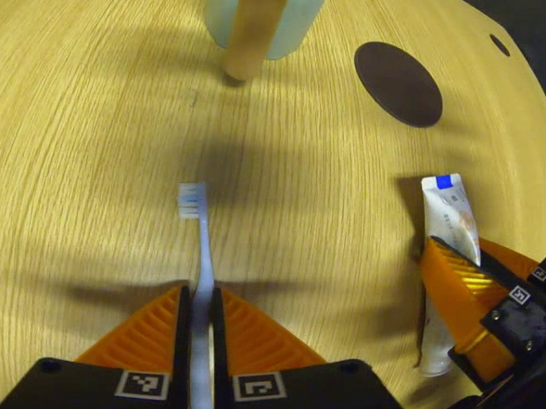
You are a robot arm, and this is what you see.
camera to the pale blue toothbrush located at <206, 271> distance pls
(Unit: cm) 15.7 cm
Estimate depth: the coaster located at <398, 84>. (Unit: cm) 23.5 cm
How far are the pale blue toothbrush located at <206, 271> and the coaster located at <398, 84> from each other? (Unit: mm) 236 mm
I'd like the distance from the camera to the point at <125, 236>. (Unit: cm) 15.0 cm
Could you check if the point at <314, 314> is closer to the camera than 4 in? no
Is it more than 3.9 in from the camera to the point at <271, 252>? yes
